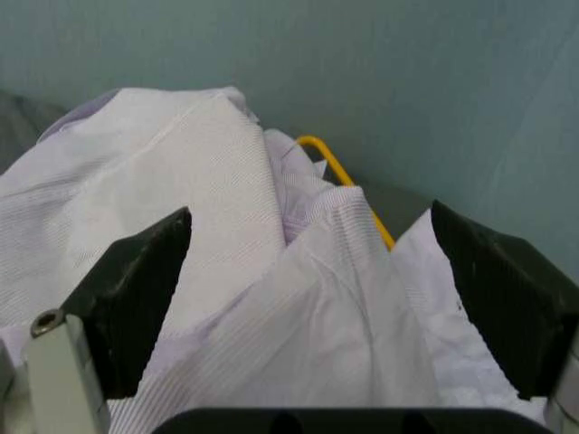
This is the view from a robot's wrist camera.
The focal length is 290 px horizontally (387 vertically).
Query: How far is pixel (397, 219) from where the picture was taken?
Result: 41.5 centimetres
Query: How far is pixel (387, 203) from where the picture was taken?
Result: 42.4 centimetres
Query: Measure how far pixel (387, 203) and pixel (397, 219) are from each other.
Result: 2.2 centimetres
